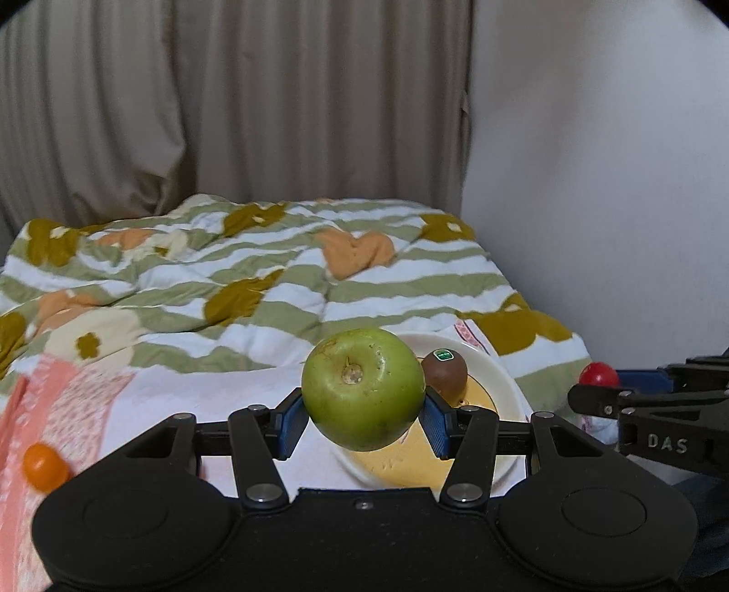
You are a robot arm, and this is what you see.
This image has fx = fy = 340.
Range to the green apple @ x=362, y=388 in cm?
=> Estimated at 12.0 centimetres.
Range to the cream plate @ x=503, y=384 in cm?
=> Estimated at 34.0 centimetres.
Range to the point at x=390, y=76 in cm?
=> Estimated at 107.9 centimetres.
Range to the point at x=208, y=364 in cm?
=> Estimated at 56.5 centimetres.
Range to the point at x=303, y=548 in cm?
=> Estimated at 4.7 centimetres.
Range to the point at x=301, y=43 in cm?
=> Estimated at 92.7 centimetres.
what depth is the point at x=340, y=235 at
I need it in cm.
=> Approximately 93.6 centimetres.
